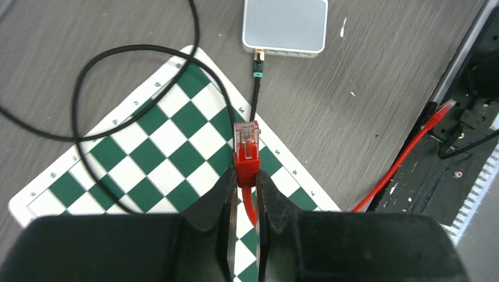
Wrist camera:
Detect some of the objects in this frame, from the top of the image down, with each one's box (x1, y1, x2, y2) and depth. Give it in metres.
green white checkered board: [9, 50, 340, 281], 0.340 m
black cable: [250, 77, 261, 121], 0.329 m

